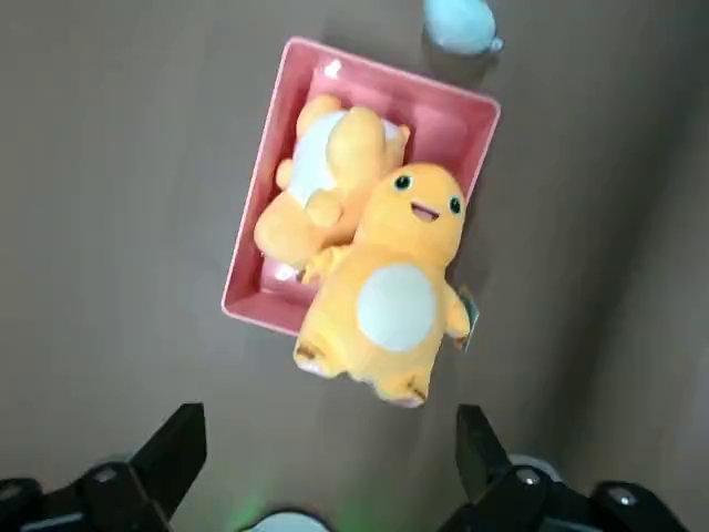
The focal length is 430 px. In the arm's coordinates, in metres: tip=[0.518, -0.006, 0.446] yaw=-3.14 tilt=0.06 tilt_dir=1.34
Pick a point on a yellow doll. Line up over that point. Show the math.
Yellow doll: at (384, 305)
Spot straight below the gripper: (356, 274)
Error right in the picture ≈ 0.028 m
Error up in the picture ≈ -0.026 m
Picture right, in the arm's axes = (cos(yaw), sin(yaw)) = (cos(-3.14), sin(-3.14)) = (-1.000, -0.002)
Picture up, in the arm's axes = (-sin(yaw), cos(yaw)) = (0.002, -1.000)
Move = error right × picture right + error up × picture up = 0.028 × (-1.000, -0.002) + (-0.026) × (0.002, -1.000) = (-0.028, 0.026) m
New position = tip + move = (0.518, -0.006) + (-0.028, 0.026) = (0.490, 0.020) m
Distance to move = √((-0.028)² + 0.026²) = 0.038 m
Lined up before the move (within 0.02 m)? 0.038 ≥ 0.02, so no
